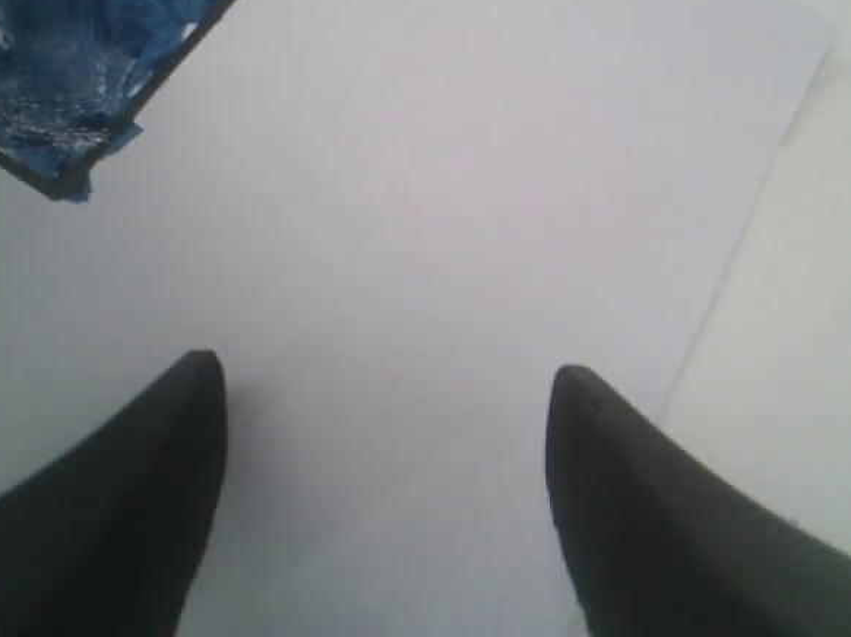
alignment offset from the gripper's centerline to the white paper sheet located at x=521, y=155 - Right 2.7 cm; up 3.7 cm.
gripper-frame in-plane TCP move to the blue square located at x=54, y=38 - Left 6.9 cm; up 6.1 cm.
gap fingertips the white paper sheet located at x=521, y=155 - 6.9 cm.
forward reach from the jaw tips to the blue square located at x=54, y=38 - 5.1 cm.
